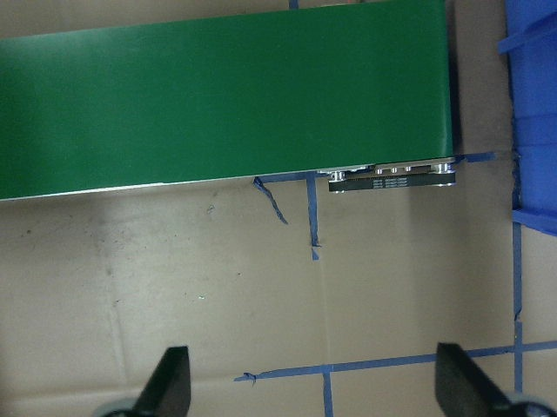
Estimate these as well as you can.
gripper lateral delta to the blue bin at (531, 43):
right by 9.6 in
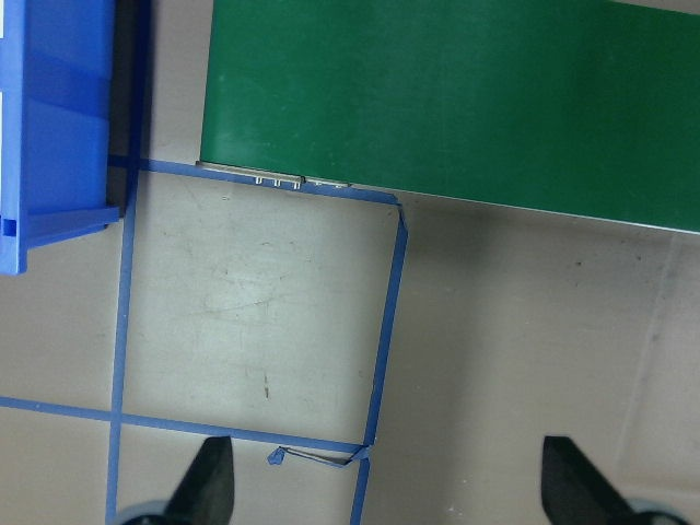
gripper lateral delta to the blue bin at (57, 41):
left by 8.3 in
